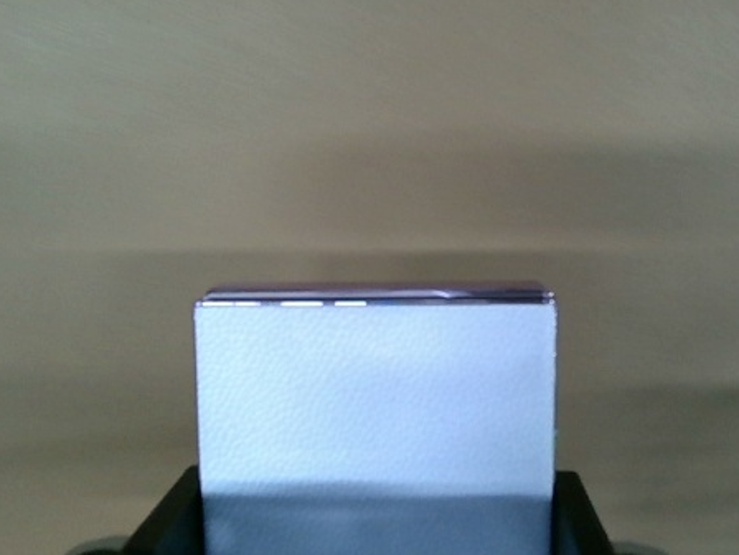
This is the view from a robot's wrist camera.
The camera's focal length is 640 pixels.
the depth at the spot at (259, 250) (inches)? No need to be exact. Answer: 8in
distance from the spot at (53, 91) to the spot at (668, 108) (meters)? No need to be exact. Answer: 0.19m
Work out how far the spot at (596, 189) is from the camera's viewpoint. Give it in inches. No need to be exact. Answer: 8in
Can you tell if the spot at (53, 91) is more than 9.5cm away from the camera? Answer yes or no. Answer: yes
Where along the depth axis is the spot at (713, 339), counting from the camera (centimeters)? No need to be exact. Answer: 22cm
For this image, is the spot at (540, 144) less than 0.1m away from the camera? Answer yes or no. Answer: no
